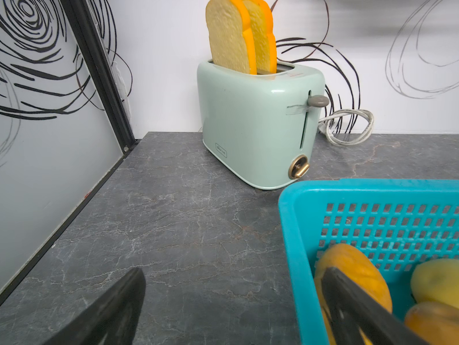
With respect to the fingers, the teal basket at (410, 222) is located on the right.
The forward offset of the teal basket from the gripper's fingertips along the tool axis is 83 mm.
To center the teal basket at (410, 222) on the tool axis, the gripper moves 171 mm to the right and 34 mm down.
